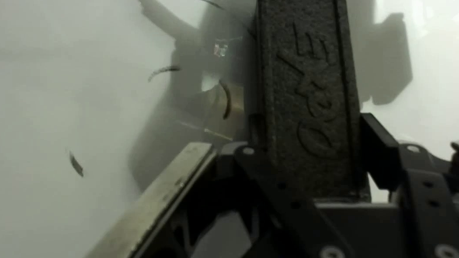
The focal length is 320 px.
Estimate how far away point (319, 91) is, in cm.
15.7
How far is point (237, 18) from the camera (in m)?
0.194
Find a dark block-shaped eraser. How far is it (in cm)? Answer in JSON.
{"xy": [308, 94], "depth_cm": 15.5}
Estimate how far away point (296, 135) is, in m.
0.150
